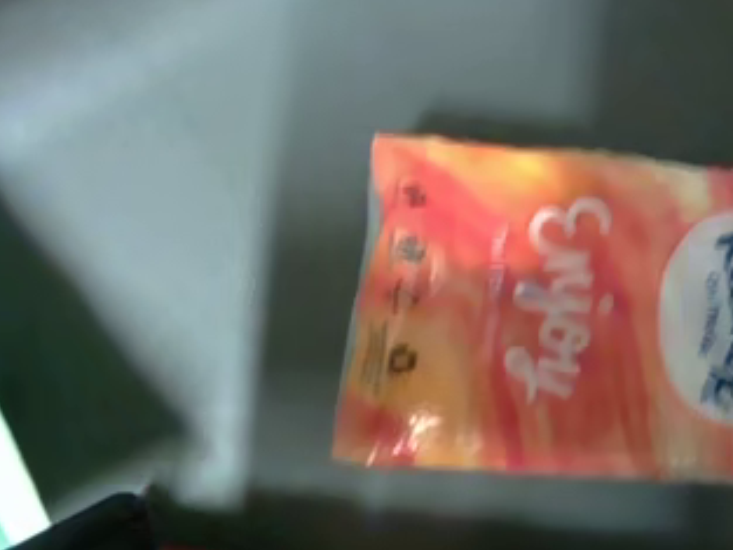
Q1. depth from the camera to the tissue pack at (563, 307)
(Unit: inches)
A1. 4.7

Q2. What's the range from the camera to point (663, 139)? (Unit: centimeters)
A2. 14.4

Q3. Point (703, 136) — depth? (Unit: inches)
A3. 5.6

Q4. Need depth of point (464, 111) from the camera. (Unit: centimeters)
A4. 14.6

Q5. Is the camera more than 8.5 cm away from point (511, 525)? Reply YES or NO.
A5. YES

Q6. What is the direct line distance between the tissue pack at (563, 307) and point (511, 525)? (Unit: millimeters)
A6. 50

